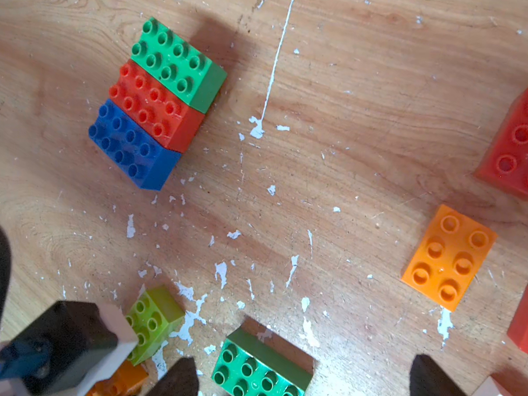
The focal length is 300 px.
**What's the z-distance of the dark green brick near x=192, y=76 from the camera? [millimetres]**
198mm

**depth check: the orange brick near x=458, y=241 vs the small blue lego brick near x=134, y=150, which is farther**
the small blue lego brick

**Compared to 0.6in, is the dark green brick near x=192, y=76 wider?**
yes

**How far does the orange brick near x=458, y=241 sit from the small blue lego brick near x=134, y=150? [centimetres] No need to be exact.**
22cm

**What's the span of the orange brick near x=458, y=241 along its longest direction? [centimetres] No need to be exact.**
5cm

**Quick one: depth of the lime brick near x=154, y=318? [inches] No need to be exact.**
9in

